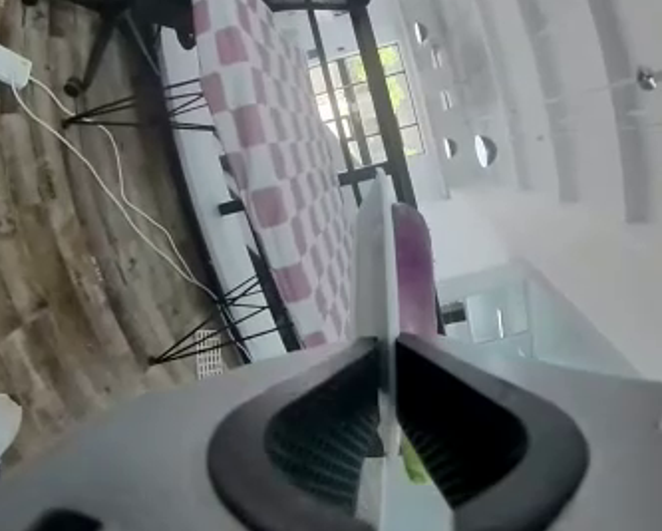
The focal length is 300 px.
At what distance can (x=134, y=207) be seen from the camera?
1.133 m

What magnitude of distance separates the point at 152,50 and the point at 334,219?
1.115 meters

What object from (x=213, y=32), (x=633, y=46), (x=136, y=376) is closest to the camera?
(x=213, y=32)

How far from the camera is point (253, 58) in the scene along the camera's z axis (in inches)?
23.31

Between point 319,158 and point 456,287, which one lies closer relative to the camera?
point 319,158

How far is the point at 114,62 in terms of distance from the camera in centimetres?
98.5

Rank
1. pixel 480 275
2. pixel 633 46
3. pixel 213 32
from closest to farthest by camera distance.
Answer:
pixel 213 32, pixel 633 46, pixel 480 275

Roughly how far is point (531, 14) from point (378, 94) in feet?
14.684

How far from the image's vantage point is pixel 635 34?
5.201ft

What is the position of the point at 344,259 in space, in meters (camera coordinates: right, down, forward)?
(0.050, -0.020, 1.095)

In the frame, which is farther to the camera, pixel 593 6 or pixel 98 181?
pixel 593 6

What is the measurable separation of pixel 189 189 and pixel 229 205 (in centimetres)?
21.1

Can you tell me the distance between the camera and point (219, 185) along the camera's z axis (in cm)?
152.1

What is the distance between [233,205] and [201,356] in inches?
28.92

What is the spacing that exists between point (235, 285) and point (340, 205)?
0.732 m

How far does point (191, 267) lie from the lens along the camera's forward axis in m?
1.420

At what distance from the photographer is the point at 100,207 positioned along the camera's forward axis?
3.270 ft

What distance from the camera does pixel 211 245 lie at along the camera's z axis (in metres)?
1.440

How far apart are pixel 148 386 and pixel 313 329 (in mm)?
807

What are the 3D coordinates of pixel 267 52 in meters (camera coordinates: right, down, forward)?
(-0.189, -0.558, 0.675)

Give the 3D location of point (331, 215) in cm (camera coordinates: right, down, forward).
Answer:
(-0.2, -17.0, 102.8)

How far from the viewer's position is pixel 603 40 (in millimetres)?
1990
